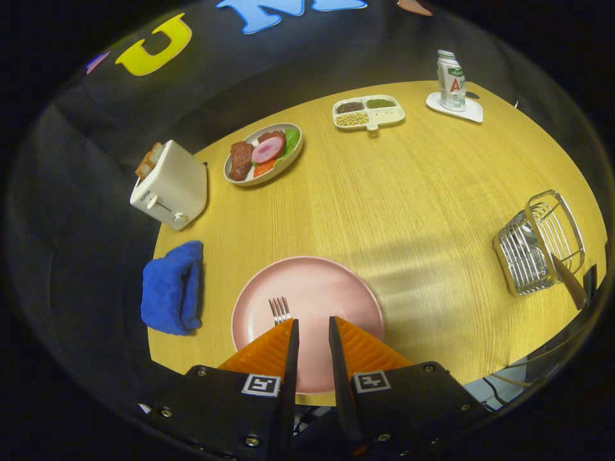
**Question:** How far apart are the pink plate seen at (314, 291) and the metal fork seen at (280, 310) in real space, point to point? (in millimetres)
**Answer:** About 52 mm, straight-line.

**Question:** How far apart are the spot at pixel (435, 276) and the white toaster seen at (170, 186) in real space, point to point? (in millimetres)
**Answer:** About 468 mm, straight-line.

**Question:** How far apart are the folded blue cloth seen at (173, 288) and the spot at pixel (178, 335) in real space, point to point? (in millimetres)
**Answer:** About 126 mm, straight-line.

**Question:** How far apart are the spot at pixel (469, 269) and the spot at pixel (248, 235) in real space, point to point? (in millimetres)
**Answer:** About 325 mm, straight-line.

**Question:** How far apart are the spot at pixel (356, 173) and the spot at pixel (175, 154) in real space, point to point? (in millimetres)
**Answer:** About 414 mm, straight-line.

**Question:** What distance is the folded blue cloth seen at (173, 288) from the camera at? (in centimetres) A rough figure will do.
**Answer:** 27 cm, roughly.

